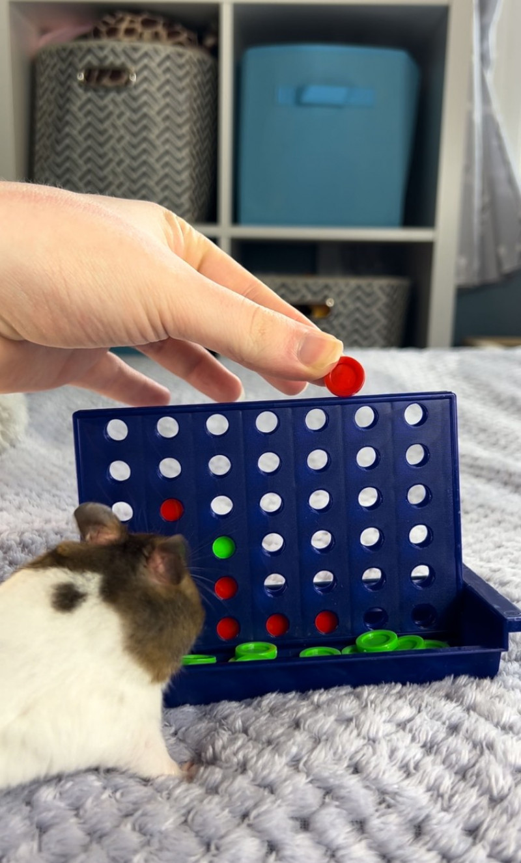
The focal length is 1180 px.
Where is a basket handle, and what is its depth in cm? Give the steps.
Location: (107, 77)
Endpoints: (76, 77), (137, 77)
Apparent span = 137 - 76 = 61 px
True span ≈ 9.4 cm
Distance from the camera = focal length · true span / apparent span = 1180 · 9.4 / 61 = 181.8 cm
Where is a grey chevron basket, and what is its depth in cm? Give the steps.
Location: (128, 122)
Endpoints: (36, 84), (214, 159)
Apparent span = √((214 - 36)² + (159 - 84)²) = 193 px
True span ≈ 30.4 cm
Distance from the camera = focal length · true span / apparent span = 1180 · 30.4 / 193 = 185.9 cm
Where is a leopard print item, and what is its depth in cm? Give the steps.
Location: (142, 29)
Endpoints: (95, 24), (196, 36)
Apparent span = √((196 - 95)² + (36 - 24)²) = 102 px
True span ≈ 16.0 cm
Distance from the camera = focal length · true span / apparent span = 1180 · 16.0 / 102 = 185.1 cm
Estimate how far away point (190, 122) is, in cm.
186.0
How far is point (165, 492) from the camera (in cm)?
105.2
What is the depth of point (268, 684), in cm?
102.5
